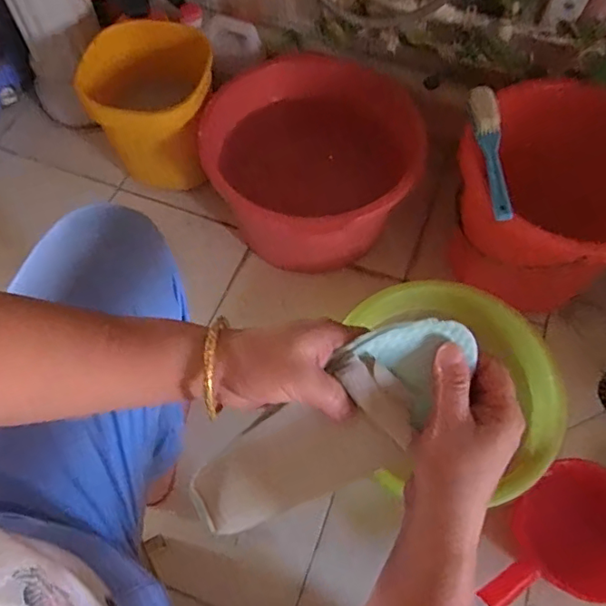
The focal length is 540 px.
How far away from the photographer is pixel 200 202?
3.462 feet

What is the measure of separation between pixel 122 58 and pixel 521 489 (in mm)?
944

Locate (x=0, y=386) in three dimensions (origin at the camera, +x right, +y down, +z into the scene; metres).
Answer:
(-0.182, 0.050, 0.323)

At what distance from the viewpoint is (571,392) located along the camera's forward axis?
89.2cm

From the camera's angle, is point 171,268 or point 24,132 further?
point 24,132

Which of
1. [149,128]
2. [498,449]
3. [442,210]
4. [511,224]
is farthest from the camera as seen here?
[442,210]

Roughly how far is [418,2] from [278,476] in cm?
82.2

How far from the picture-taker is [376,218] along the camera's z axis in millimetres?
847

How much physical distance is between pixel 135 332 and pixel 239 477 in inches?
4.84

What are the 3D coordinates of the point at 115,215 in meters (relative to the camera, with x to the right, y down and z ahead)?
(-0.182, -0.085, 0.522)

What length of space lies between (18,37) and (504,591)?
125.6 centimetres

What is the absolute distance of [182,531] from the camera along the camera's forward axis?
773 millimetres

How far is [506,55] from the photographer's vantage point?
0.87m

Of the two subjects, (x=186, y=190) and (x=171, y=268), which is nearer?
(x=171, y=268)

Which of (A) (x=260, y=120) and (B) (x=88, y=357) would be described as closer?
(B) (x=88, y=357)

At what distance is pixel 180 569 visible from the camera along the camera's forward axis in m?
0.77

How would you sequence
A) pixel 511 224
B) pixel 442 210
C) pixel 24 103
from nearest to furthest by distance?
pixel 511 224 < pixel 442 210 < pixel 24 103

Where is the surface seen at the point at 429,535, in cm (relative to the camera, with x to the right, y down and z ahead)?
(7.4, 13.7, 31.5)

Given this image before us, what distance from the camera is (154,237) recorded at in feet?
1.75

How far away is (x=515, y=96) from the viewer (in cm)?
80.0

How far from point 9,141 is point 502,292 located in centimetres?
105.2

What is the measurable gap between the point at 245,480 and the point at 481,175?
0.58m

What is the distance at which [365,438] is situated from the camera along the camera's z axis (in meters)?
0.34
